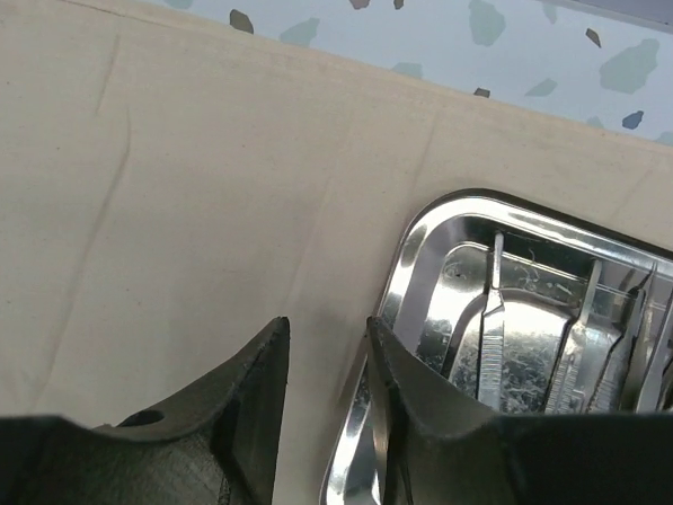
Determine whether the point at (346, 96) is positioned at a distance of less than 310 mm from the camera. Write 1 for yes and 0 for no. 1
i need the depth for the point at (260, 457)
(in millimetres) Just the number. 92
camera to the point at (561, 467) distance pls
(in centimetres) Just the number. 3.1
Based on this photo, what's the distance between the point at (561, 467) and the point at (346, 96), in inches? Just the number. 7.1
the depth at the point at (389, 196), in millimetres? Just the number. 188
